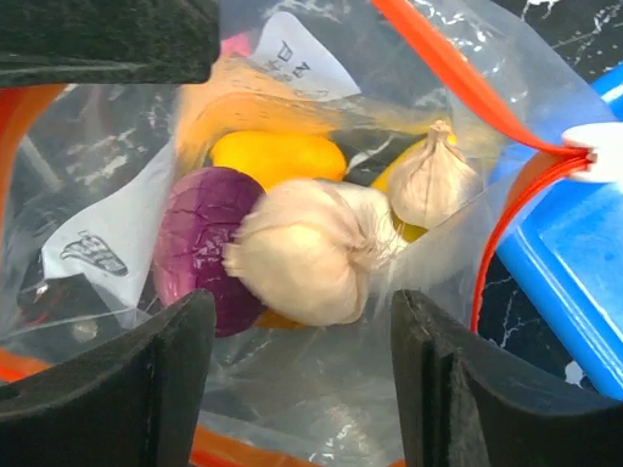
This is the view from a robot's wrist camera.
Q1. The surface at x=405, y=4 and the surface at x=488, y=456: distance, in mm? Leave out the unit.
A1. 75

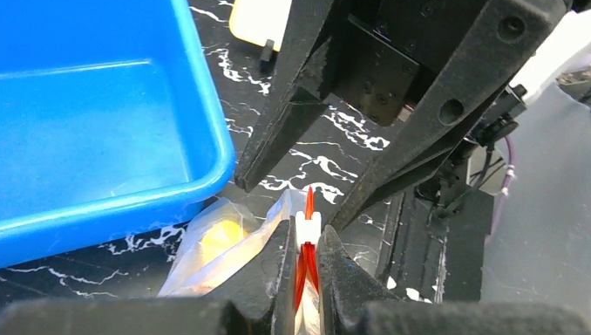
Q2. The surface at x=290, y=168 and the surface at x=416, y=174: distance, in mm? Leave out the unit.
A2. 311

